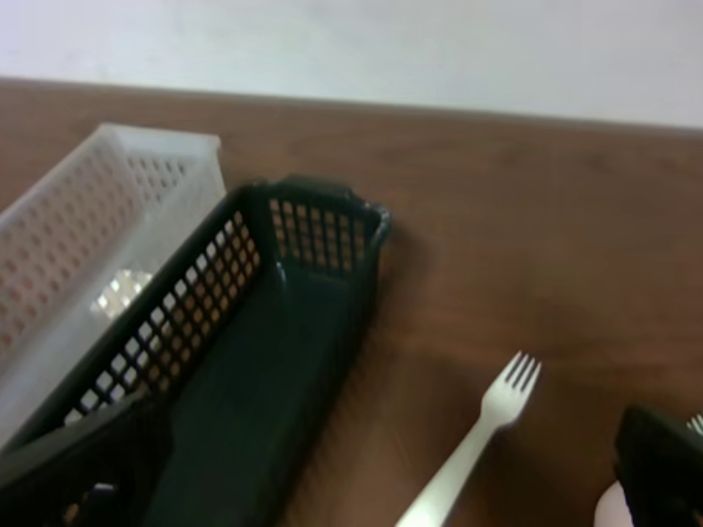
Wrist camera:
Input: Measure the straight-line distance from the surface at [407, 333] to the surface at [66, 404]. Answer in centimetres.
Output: Roughly 22.1 centimetres in a straight line.
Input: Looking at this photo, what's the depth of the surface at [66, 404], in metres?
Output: I'd estimate 0.267 metres.
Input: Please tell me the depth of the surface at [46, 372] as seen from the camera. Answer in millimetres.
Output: Looks like 282 millimetres.
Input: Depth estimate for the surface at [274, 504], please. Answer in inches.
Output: 11.1 inches or so.
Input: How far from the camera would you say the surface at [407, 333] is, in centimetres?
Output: The camera is 36.6 centimetres from the surface at [407, 333].
